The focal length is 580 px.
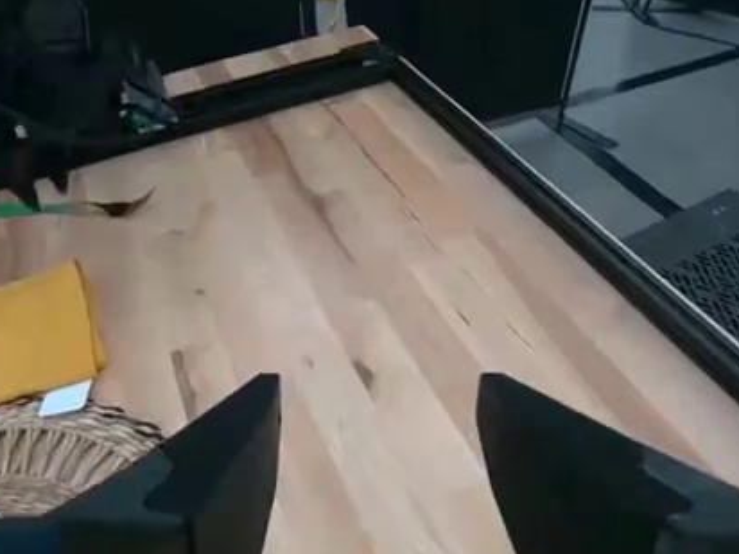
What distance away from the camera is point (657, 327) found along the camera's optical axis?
469 millimetres

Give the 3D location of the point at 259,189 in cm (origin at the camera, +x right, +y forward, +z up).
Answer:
(-11.9, 61.8, 9.4)

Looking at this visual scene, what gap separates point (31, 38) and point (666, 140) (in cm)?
195.6

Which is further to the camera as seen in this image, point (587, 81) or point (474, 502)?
point (587, 81)

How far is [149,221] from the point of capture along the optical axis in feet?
1.93

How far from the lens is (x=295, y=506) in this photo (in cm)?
37.1

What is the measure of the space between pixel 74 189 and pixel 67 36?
0.599ft

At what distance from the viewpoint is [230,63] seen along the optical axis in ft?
2.73

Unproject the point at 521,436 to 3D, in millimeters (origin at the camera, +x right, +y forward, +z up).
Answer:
(22, 88, -24)

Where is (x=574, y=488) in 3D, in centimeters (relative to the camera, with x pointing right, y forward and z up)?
(2.6, 7.4, -2.7)

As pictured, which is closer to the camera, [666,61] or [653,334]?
[653,334]

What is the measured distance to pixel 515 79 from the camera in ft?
6.50

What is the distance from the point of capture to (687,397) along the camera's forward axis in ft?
1.39

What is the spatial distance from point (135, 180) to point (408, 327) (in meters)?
0.37

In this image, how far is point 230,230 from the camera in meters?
0.57

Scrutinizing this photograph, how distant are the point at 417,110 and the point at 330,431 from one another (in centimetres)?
45.2

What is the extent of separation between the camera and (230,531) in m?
0.07

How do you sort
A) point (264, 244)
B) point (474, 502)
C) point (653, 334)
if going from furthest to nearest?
point (264, 244)
point (653, 334)
point (474, 502)

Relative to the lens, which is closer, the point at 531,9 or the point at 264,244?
the point at 264,244

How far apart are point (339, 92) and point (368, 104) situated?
51mm

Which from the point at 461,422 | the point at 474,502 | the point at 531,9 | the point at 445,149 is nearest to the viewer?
the point at 474,502

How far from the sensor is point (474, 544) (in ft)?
1.16

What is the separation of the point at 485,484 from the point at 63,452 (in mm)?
295
